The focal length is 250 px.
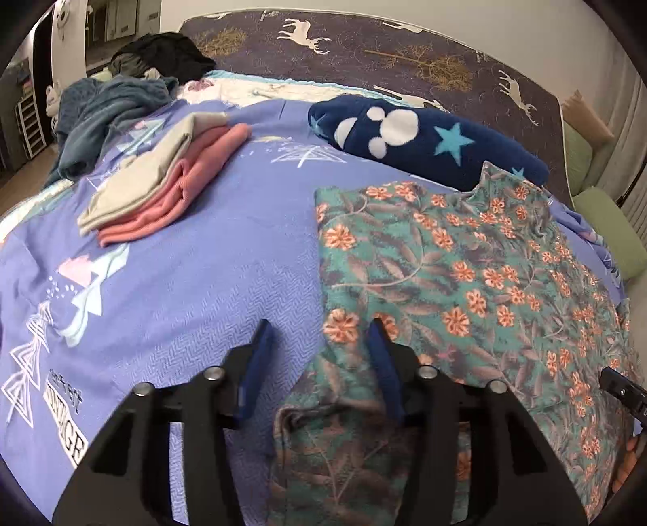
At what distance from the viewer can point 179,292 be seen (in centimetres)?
13.5

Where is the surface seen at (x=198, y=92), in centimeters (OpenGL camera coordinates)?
(-38.8, 54.2, -57.9)

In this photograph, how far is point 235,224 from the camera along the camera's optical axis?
17.7 cm

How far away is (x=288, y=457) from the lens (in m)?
0.071

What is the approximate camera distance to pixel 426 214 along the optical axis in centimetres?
18.1

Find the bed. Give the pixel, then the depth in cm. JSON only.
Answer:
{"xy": [210, 283], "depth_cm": 13.8}

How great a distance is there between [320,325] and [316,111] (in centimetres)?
35.5

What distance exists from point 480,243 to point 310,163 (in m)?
0.183

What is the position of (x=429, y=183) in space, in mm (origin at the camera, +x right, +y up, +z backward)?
(122, 89, -250)

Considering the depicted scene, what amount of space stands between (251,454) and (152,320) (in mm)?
96

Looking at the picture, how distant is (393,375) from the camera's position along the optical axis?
7.7 centimetres

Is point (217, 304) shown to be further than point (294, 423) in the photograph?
Yes

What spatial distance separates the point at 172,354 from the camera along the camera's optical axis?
0.343ft

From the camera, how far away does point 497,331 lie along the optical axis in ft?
0.382

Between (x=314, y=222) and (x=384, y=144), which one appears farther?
(x=384, y=144)

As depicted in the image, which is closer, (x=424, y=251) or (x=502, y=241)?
(x=424, y=251)

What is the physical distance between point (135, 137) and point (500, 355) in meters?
0.717

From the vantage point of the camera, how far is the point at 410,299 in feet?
0.413
